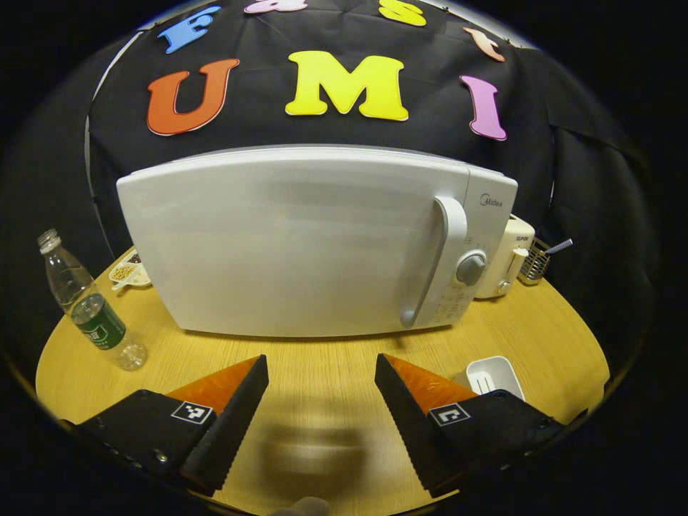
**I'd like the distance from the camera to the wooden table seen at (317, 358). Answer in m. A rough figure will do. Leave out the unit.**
0.25

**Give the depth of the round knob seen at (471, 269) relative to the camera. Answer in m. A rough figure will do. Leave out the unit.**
0.23

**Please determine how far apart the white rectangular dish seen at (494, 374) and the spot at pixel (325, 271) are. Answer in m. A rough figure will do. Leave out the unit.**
0.26

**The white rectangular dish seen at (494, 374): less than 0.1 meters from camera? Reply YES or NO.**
NO

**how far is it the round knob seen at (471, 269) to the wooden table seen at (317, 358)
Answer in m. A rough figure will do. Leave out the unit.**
0.22

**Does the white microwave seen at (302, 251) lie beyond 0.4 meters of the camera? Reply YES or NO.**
NO

